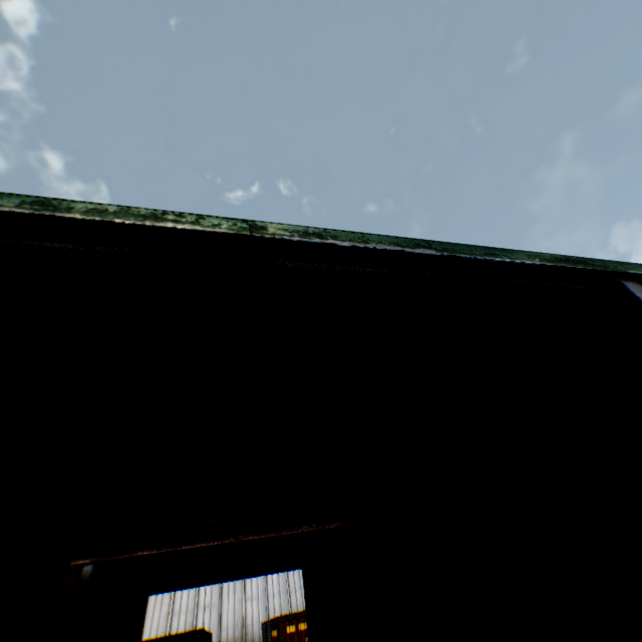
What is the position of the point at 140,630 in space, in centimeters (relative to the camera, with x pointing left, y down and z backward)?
(271, 466, -484)

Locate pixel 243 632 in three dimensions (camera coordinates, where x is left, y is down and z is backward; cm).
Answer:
(470, 1883, -1941)

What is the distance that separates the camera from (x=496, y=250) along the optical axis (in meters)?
1.00

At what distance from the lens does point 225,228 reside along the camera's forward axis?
76 cm

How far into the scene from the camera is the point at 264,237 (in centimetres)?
77

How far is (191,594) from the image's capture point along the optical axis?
2045 centimetres

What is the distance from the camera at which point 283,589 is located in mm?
21484

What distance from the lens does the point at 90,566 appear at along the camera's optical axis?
2.88 meters

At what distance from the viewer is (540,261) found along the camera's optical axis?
101 centimetres

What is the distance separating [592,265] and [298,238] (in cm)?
101

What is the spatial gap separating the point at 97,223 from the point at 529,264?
1.18 meters

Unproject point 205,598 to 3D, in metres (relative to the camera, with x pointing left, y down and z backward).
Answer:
(7.37, 17.63, -20.41)

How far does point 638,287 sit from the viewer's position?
110 cm

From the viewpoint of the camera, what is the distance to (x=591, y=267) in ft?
3.49
